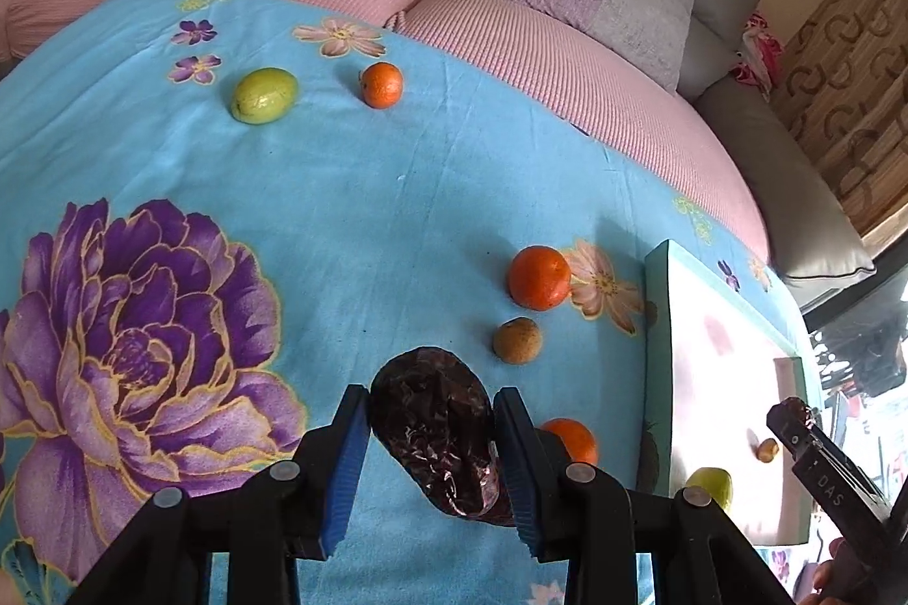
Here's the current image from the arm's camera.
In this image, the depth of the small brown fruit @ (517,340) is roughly 20.1 centimeters.
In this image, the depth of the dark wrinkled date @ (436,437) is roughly 10.4 centimeters.
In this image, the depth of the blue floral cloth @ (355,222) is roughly 22.1 centimeters.
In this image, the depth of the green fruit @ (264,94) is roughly 21.7 centimeters.
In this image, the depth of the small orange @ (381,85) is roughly 26.3 centimeters.
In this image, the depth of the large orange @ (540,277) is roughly 22.1 centimeters.
